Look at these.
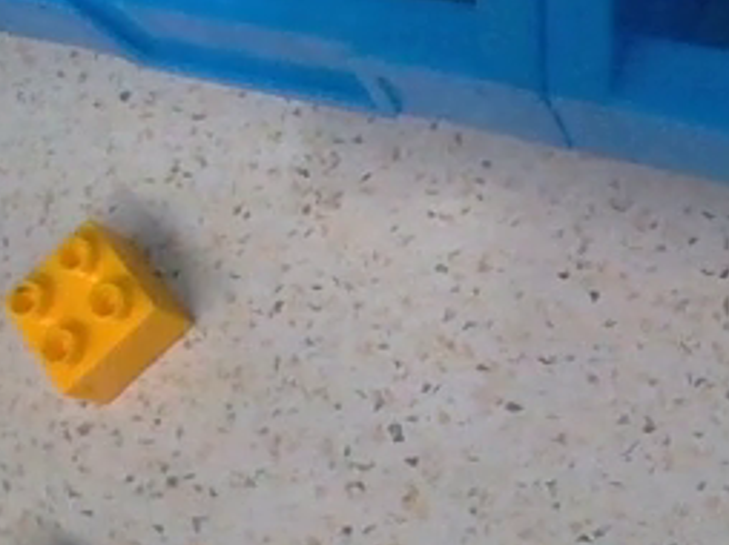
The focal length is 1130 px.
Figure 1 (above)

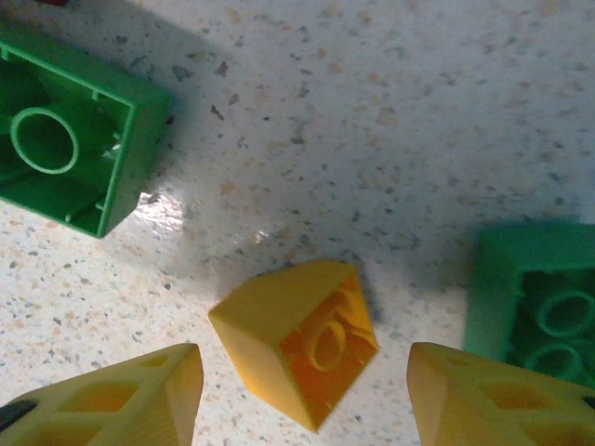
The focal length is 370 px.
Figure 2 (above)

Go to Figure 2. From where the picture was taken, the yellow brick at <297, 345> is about 9 centimetres away.
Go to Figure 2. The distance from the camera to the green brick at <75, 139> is 7 centimetres.
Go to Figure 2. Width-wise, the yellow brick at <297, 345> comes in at 4 centimetres.
